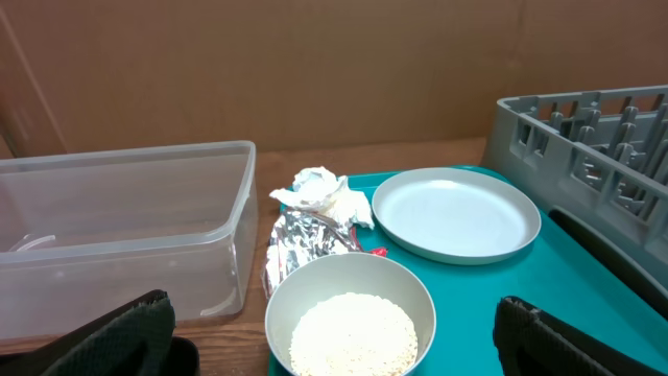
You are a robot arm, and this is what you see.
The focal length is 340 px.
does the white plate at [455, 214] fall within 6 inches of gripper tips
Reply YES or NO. NO
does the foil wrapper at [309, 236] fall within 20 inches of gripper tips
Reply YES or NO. YES
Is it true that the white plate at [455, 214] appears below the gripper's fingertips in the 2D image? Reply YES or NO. NO
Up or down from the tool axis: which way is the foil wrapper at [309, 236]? down
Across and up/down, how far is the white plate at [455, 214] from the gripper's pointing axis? right 5.8 inches, then down 5.4 inches
